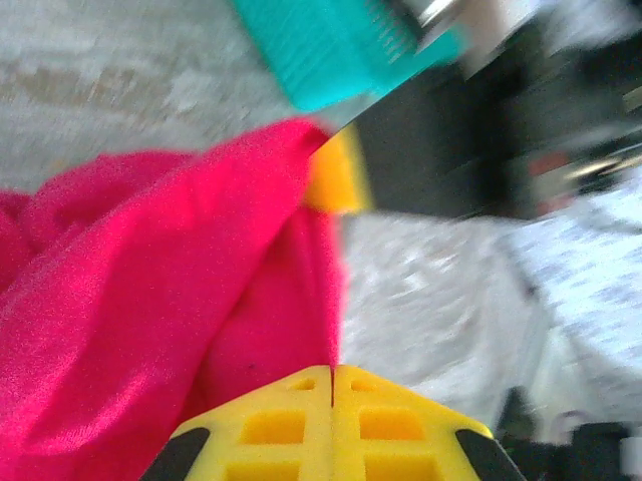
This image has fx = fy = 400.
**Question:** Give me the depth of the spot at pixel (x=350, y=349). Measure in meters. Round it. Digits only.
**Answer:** 0.35

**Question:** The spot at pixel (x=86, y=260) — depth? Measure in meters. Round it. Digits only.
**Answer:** 0.16

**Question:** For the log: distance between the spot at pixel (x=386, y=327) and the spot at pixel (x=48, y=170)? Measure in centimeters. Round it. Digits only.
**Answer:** 30

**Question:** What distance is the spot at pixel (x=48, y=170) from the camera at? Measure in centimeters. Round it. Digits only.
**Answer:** 23

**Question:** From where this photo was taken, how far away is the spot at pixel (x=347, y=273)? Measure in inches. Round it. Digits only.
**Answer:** 15

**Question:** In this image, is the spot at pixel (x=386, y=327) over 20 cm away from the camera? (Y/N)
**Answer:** Y

